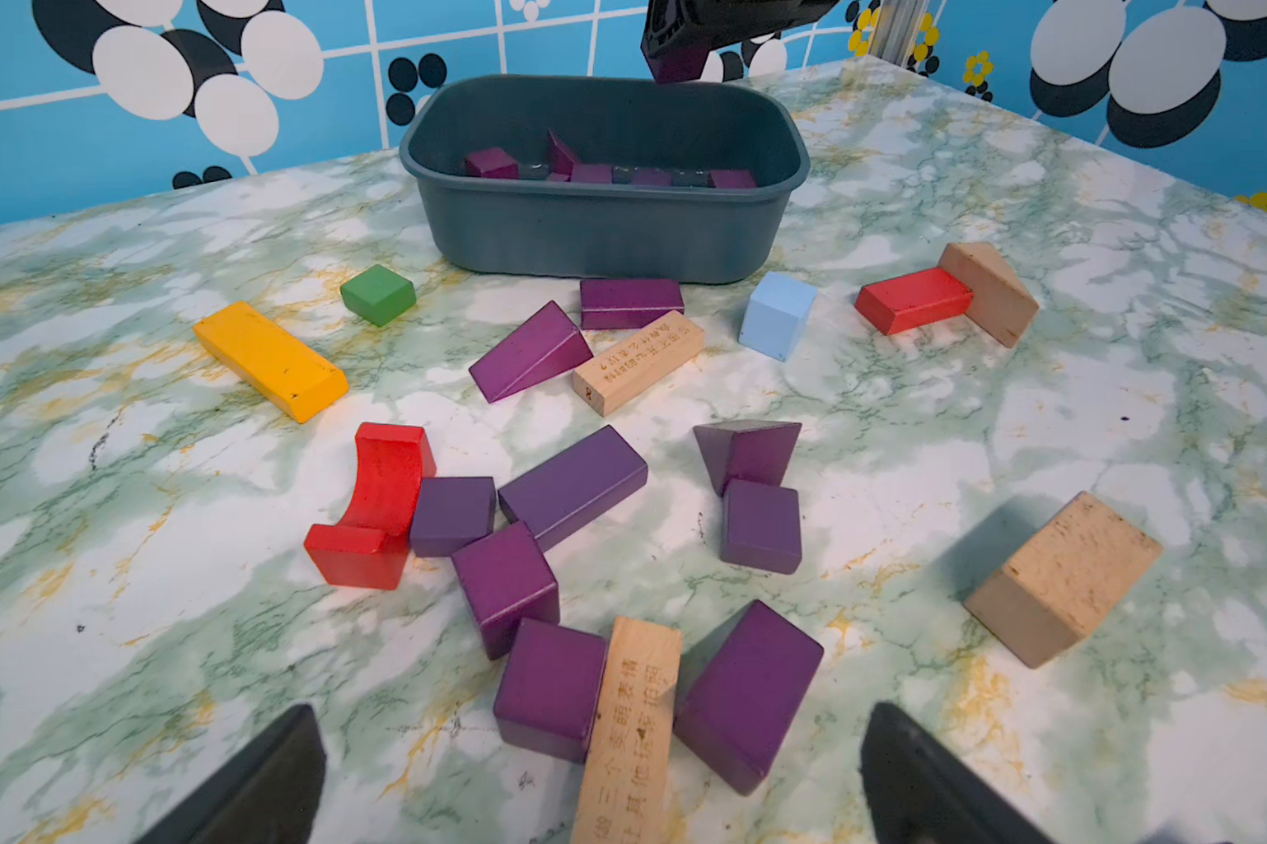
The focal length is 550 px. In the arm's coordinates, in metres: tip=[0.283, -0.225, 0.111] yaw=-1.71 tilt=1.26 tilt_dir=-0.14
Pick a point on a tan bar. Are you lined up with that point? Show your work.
Tan bar: at (626, 767)
Where the gripper would land if lowered straight down: (574, 842)
Offset right in the image ≈ 0.016 m
Offset up in the image ≈ 0.017 m
Image right, in the arm's axes = (cos(yaw), sin(yaw)) = (cos(-1.71), sin(-1.71)) = (-0.139, -0.990)
Image up, in the arm's axes = (-sin(yaw), cos(yaw)) = (0.990, -0.139)
Move = offset right × image right + offset up × image up = 0.016 × (-0.139, -0.990) + 0.017 × (0.990, -0.139) = (0.015, -0.018) m
New position = tip + move = (0.283, -0.225) + (0.015, -0.018) = (0.298, -0.243) m
Length of the move = √(0.015² + (-0.018)²) = 0.023 m
Lined up (within 0.02 m)? 0.023 ≥ 0.02, so no
